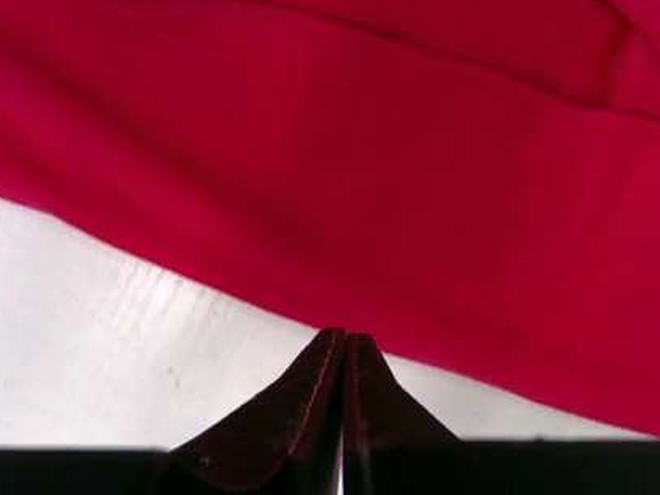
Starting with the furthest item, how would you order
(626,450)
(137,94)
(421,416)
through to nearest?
(137,94)
(421,416)
(626,450)

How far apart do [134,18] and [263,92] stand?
4.4cm

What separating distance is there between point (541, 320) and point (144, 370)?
14.7cm

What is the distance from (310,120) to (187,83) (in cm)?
4.0

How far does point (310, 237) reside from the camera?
0.712 ft

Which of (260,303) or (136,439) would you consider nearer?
(260,303)

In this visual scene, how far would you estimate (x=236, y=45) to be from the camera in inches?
7.85

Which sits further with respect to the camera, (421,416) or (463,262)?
(463,262)

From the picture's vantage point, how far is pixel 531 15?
0.20 m

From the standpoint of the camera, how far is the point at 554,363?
229 millimetres

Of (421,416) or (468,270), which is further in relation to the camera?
(468,270)

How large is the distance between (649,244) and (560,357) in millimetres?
51

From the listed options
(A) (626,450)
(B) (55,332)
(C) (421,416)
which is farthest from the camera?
(B) (55,332)

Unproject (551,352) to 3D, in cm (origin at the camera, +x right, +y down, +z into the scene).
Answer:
(8.2, 3.9, 22.7)

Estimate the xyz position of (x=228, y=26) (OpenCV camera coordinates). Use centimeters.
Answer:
(-3.1, -6.8, 19.8)

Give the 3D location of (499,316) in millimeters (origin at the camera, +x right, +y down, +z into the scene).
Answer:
(61, 25, 224)

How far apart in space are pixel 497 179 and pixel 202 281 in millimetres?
107

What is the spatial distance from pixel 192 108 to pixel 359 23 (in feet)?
0.19

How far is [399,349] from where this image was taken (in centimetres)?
22.8

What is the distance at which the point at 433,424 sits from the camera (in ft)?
0.29

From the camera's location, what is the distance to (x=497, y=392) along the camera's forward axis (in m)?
0.24

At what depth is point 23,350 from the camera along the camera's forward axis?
0.24 m

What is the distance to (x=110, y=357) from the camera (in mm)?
236
